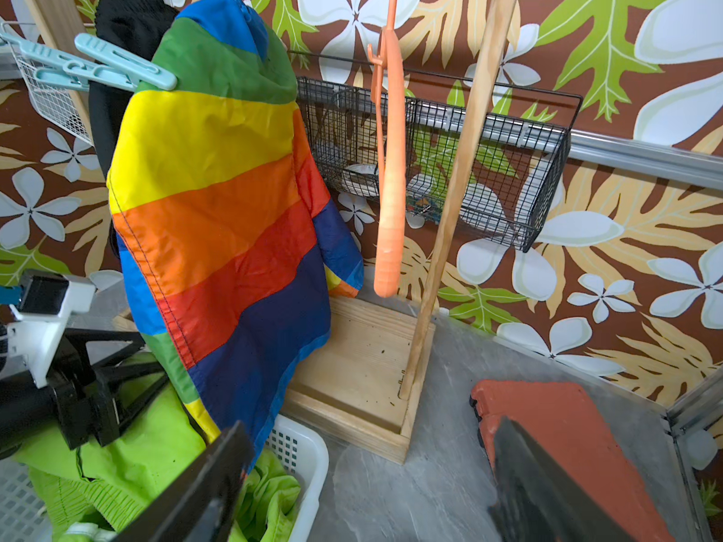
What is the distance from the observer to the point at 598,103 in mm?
409

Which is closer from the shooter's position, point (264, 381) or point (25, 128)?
point (264, 381)

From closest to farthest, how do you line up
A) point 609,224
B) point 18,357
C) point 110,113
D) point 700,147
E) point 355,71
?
point 110,113, point 18,357, point 700,147, point 609,224, point 355,71

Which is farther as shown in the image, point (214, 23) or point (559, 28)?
point (559, 28)

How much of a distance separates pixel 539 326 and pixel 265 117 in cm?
61.5

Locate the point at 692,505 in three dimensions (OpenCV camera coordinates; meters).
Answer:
(0.516, 0.341, 0.470)

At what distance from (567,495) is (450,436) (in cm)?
48.7

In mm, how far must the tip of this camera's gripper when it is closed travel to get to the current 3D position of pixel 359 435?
401

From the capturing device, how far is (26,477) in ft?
1.196

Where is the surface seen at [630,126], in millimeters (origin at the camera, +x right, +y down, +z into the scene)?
(362, -181, 405)

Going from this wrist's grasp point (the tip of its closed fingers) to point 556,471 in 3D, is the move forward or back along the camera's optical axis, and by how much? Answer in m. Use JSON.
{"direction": "back", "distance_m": 0.021}

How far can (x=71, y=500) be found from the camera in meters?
0.333

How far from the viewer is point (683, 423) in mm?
546

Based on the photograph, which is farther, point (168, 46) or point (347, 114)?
point (347, 114)

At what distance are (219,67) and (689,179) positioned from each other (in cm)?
55.1

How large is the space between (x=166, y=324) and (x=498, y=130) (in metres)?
0.481

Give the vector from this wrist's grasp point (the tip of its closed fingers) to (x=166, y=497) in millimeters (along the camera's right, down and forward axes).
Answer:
(-50, -2, -24)

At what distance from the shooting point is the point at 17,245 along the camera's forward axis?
1.922 ft

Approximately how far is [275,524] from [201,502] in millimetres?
312

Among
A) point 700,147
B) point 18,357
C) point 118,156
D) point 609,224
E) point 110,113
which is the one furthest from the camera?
point 609,224

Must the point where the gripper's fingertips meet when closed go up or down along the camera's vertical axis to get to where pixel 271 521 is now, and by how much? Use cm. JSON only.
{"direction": "down", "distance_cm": 19.4}

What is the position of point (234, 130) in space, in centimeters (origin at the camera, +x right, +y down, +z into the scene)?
(-11.6, -12.0, 27.8)

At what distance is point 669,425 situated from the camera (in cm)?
55.3

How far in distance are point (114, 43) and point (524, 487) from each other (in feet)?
1.298

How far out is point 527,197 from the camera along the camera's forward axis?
0.510m

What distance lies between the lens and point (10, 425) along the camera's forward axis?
253mm

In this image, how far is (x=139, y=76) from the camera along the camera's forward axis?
0.686 feet
